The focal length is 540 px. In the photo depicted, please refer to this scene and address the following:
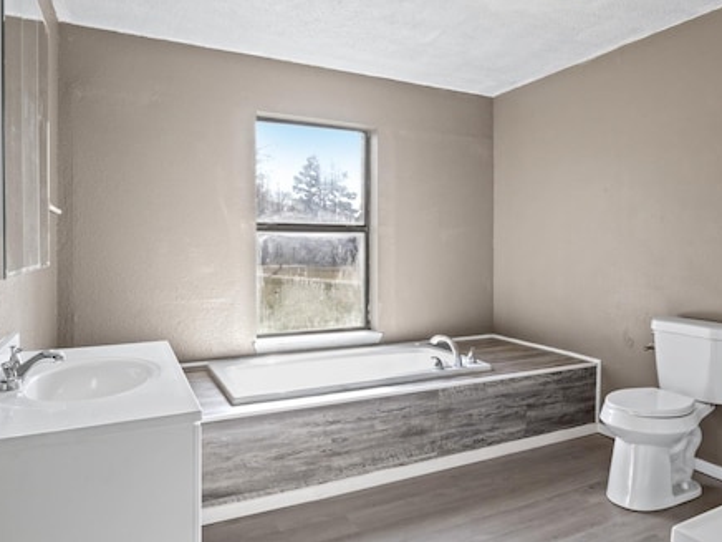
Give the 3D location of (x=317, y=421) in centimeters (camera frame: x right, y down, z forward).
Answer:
(-21, 73, 267)

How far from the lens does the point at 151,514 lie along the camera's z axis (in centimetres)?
148

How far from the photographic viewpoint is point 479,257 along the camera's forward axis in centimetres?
431

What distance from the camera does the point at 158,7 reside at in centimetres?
284

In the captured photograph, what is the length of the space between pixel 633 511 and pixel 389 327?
6.49 ft

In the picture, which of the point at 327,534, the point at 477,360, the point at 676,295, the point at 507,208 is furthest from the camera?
the point at 507,208

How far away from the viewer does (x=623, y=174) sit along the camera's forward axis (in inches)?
126

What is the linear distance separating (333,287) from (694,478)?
248 centimetres

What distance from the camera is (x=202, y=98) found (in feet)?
11.1

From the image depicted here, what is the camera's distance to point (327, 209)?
3.89 meters

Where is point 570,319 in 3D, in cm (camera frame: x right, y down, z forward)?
(145, 33, 364)

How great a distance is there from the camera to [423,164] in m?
4.08

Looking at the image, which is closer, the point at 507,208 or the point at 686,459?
the point at 686,459

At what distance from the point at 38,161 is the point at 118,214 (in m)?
1.28

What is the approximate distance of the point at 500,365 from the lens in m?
3.37

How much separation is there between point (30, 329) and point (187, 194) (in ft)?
4.06

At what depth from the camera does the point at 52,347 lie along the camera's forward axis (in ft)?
9.93

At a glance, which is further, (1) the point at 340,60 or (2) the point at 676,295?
(1) the point at 340,60

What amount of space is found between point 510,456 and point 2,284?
8.69ft

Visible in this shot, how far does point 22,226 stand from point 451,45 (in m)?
2.54

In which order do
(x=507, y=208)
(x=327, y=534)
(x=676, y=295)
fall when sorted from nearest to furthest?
(x=327, y=534) < (x=676, y=295) < (x=507, y=208)

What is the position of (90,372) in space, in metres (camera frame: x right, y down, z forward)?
(-1.01, 0.38, 2.11)

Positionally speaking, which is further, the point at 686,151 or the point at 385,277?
the point at 385,277
